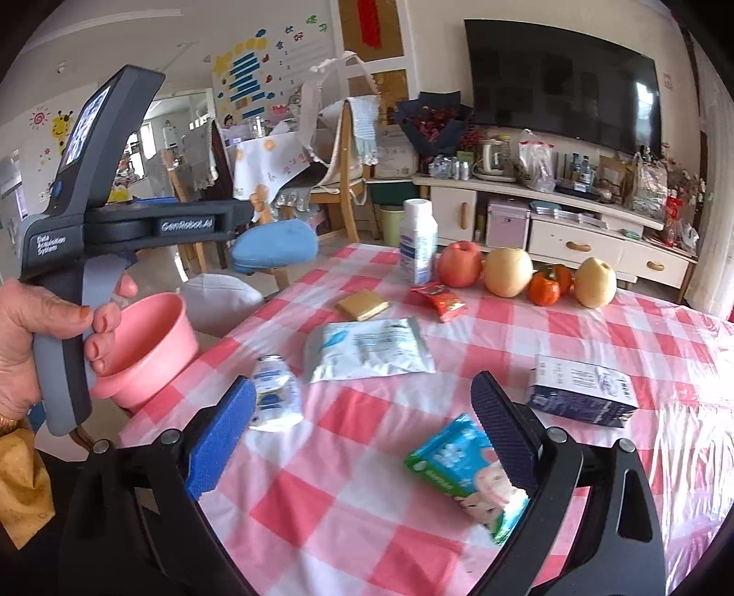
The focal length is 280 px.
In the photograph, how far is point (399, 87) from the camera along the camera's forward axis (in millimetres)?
1359

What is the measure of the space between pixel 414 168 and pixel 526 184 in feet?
2.09

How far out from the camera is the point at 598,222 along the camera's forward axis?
102.2 cm

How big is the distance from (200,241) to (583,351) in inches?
16.39

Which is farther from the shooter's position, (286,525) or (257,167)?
(257,167)

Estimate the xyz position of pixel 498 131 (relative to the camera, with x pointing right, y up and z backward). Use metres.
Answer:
(0.765, 0.941, -1.239)

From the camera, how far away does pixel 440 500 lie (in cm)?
17.5

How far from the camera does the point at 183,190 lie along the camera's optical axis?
1396 mm

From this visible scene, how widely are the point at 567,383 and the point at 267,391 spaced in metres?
0.30

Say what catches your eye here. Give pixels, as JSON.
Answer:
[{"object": "pink plastic bin", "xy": [147, 349]}]

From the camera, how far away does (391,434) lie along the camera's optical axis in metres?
0.24

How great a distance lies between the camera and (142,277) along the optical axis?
1948mm

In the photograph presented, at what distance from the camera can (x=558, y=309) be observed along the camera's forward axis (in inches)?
14.16

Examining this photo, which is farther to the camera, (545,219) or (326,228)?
(326,228)

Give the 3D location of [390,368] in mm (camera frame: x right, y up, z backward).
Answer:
(29, -73, -291)

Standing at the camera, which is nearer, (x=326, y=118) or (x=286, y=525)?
(x=286, y=525)

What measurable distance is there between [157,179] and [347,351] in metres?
1.86

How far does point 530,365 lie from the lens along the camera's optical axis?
0.28 m
